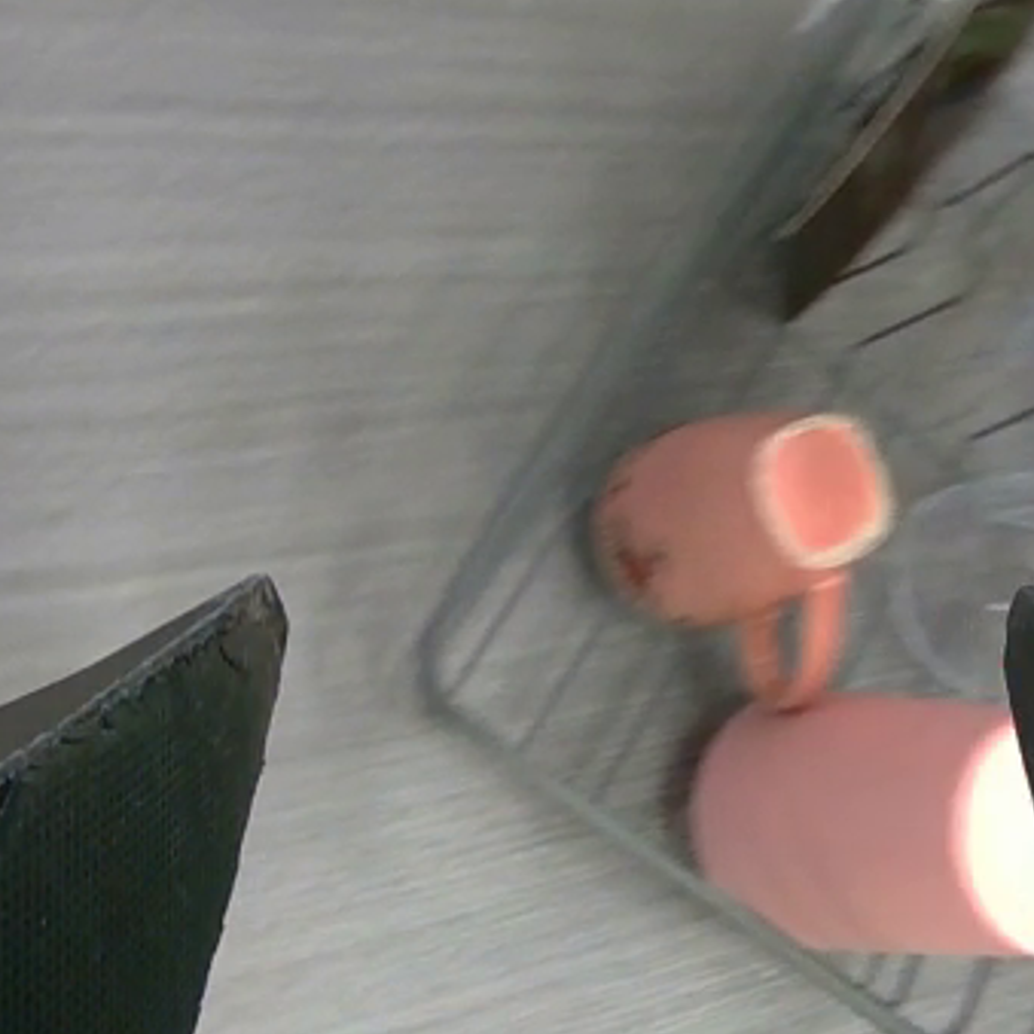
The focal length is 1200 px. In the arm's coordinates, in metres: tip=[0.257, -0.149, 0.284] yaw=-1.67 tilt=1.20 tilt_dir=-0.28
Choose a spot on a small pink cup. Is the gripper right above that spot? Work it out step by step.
Small pink cup: at (730, 523)
Where the gripper would land: (316, 725)
Gap right in the picture ≈ 0.096 m
Gap up in the picture ≈ 0.053 m
Picture right, in the arm's axes = (cos(yaw), sin(yaw)) = (cos(-1.67), sin(-1.67)) = (-0.099, -0.995)
Picture up, in the arm's axes = (-sin(yaw), cos(yaw)) = (0.995, -0.099)
Move = gap right * picture right + gap up * picture up = 0.096 * (-0.099, -0.995) + 0.053 * (0.995, -0.099) = (0.043, -0.101) m
Goal = tip + move = (0.257, -0.149) + (0.043, -0.101) = (0.300, -0.250) m
Distance to move = sqrt(0.043^2 + (-0.101)^2) = 0.110 m
Lined up (within 0.02 m)? 0.110 >= 0.02, so no
